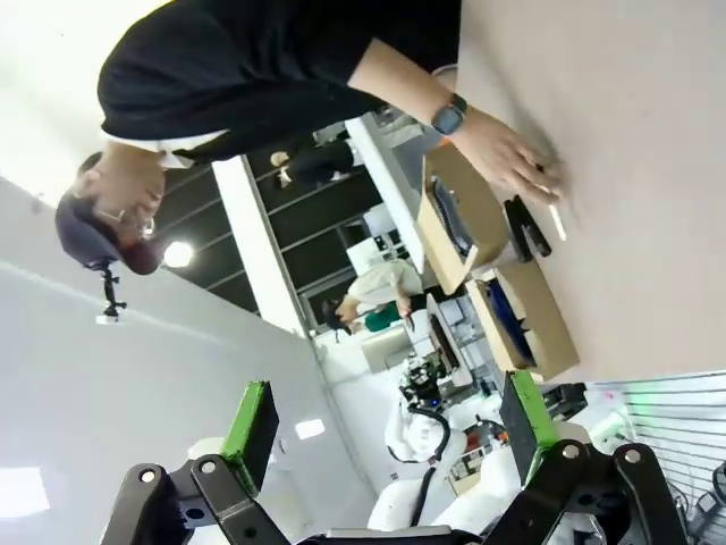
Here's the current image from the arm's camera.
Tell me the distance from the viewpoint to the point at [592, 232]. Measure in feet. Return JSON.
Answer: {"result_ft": 1.7}
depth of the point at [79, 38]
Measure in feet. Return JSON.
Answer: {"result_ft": 6.7}
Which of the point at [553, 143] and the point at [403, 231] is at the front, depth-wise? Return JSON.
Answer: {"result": "point at [553, 143]"}
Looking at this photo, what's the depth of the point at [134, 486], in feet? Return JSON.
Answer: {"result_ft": 0.3}
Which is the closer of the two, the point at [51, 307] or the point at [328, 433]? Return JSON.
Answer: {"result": "point at [51, 307]"}
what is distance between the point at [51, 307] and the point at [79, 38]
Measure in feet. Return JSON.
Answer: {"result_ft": 6.2}
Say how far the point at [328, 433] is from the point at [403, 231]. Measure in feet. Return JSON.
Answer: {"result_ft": 13.0}
